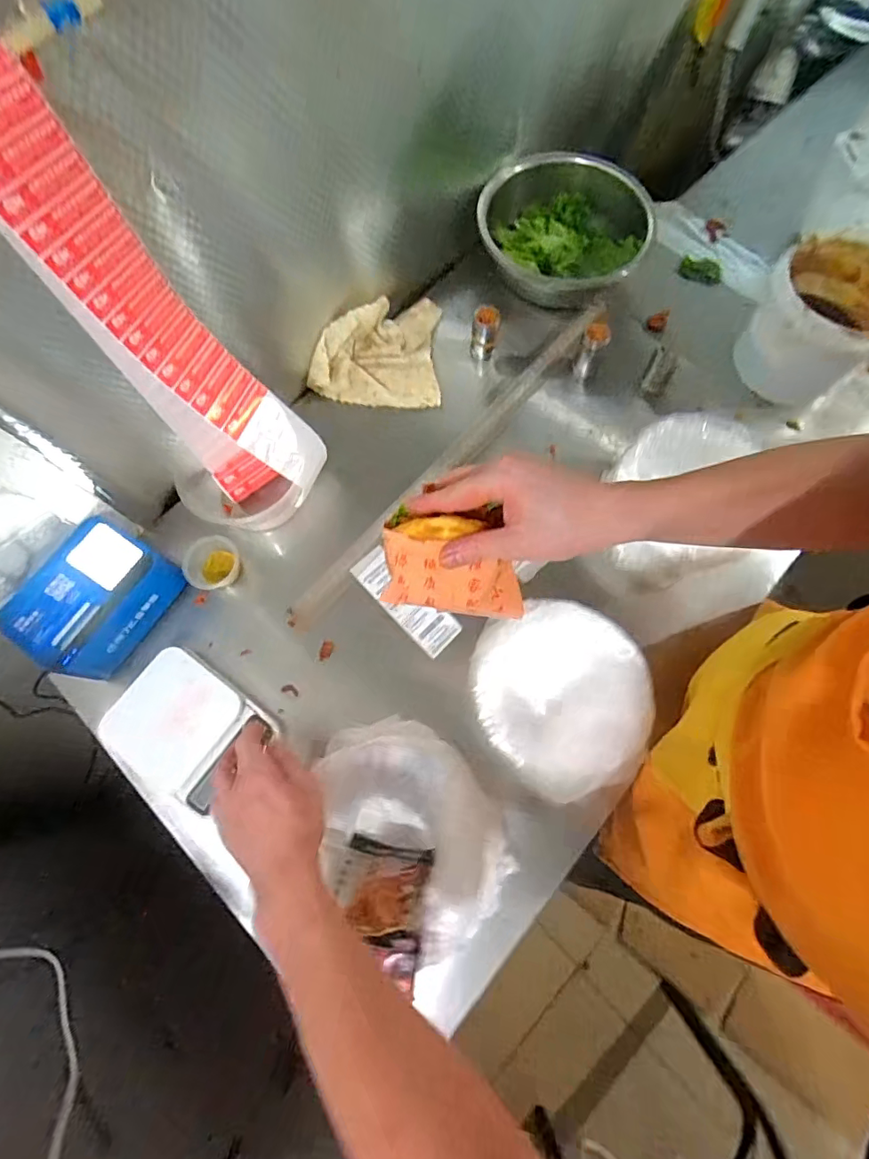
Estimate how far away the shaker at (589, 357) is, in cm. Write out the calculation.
Opposite edges: (606, 321), (576, 382)
Real size: about 10.4 cm
Size in pixels = sqrt((606 - 576)^2 + (382 - 321)^2) = 68 px
Focal length: about 510 px
Depth = focal length * real size / size in pixels = 510 * 10.4 / 68 = 78.0 cm
